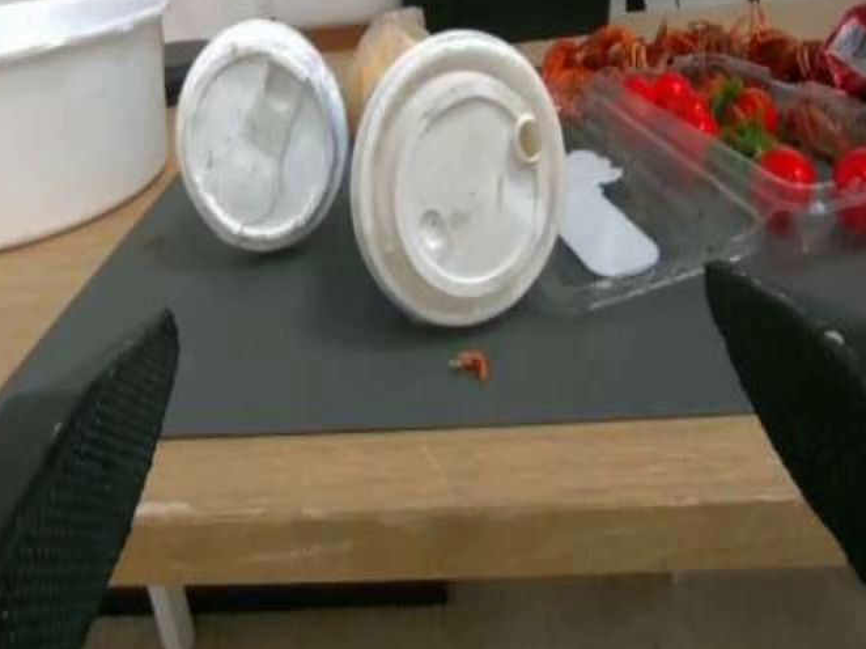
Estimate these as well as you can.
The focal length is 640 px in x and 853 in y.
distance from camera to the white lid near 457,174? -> about 24.1 centimetres
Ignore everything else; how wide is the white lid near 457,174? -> about 8.5 centimetres
